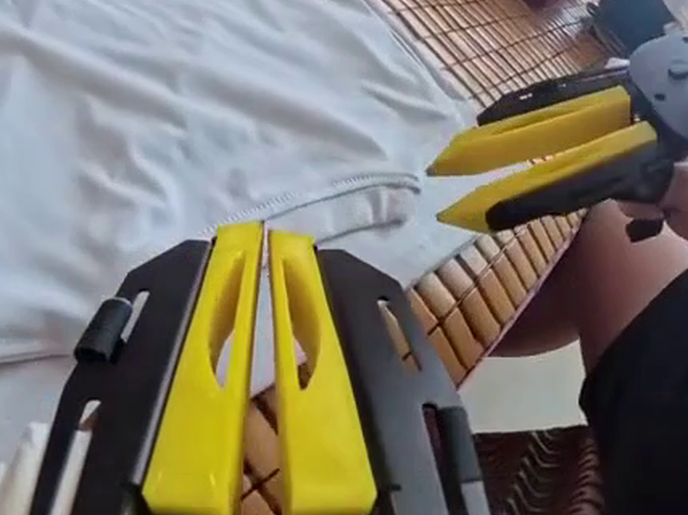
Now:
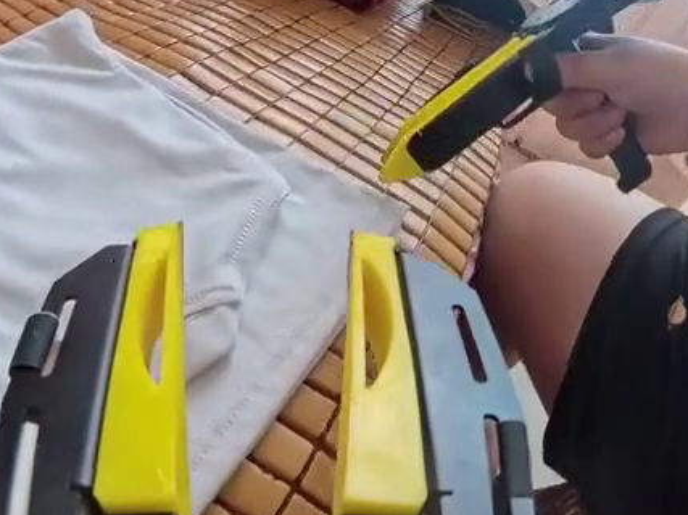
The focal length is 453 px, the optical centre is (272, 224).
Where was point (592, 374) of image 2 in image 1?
[635, 344]
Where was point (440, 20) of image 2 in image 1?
[595, 37]
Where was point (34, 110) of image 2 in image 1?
[285, 1]
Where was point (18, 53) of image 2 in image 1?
out of view
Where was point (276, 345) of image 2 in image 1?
[443, 227]
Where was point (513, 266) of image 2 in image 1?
[600, 251]
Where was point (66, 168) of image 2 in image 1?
[313, 54]
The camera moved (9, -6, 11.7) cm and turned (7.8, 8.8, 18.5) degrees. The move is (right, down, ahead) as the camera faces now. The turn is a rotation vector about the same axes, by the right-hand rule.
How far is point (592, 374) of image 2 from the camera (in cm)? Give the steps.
In image 1: (635, 344)
Lens distortion: too large to triangulate
Depth by eye ≈ 30.2 cm
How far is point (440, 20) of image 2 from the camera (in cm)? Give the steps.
In image 1: (595, 37)
Lens distortion: too large to triangulate
Depth by eye ≈ 85.4 cm
